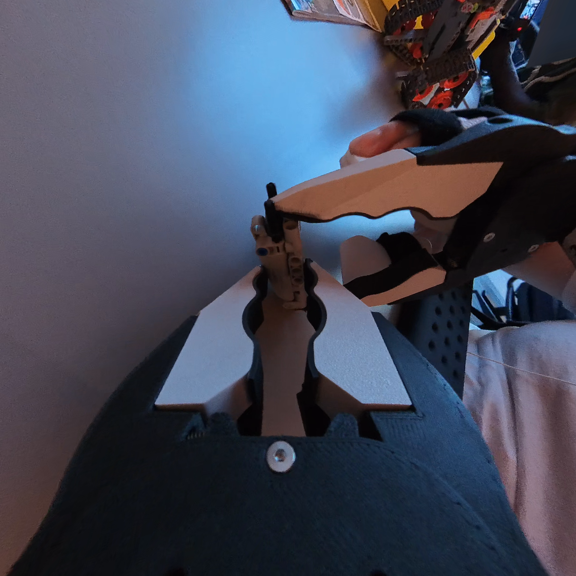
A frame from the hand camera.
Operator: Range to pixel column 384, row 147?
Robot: ~5.0 inches.
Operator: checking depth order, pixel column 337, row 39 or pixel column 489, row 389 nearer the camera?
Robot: Pixel column 489, row 389.
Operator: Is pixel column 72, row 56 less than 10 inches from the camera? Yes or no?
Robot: Yes.
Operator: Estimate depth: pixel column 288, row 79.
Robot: ~9.1 inches.
